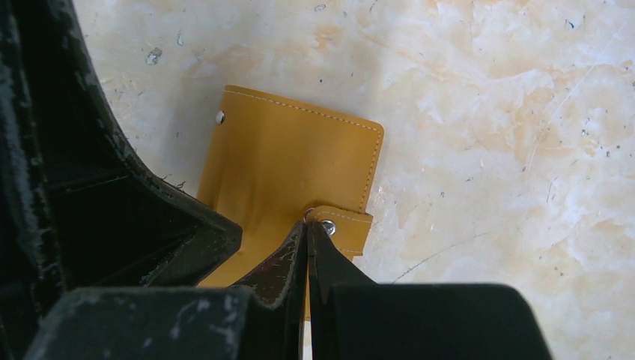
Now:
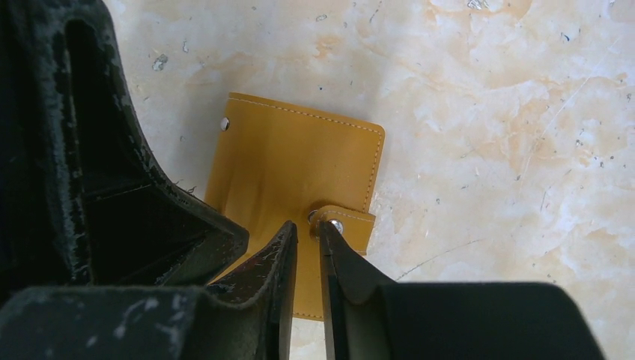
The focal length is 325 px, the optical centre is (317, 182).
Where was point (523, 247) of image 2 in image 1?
[529, 239]
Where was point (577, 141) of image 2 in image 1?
[583, 131]
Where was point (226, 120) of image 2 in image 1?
[221, 113]
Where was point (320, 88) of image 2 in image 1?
[321, 81]
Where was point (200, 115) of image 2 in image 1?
[196, 110]
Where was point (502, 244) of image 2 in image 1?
[509, 237]
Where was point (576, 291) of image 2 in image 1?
[584, 283]
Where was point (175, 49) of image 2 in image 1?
[169, 42]
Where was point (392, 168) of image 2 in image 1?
[396, 161]
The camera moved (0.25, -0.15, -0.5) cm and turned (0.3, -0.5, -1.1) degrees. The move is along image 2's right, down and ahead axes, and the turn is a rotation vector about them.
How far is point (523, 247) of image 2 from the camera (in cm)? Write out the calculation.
In image 1: (529, 239)
Lens distortion: small
Corrected for the turn = (529, 239) rotated by (-0.3, 0.5, 1.1) degrees = (532, 245)
Parallax in x = 532 - 523 = 9 px, too small to triangulate
Estimated depth ≈ 19.2 cm
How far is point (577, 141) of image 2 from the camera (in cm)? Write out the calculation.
In image 1: (583, 131)
Lens distortion: small
Corrected for the turn = (583, 131) rotated by (-0.3, 0.5, 1.1) degrees = (588, 138)
Parallax in x = 588 - 577 = 11 px
Pixels from centre = 588 - 317 = 271 px
Depth = (focal length × move right - pixels from centre × move ahead) / parallax = (325 × 0.25 - 271 × (-0.5)) / 11 = (81.25 - (-135.5)) / 11 = 216.75 / 11 = 19.7 cm
